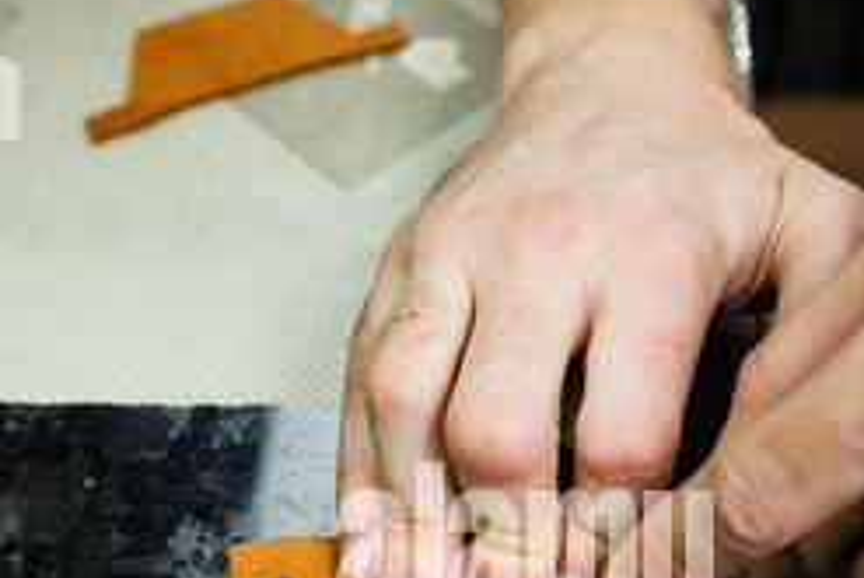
Q1. what length is the cut leather shape near 232,57
Roughly is fine. Tell me briefly.
A1. Around 105 mm long.

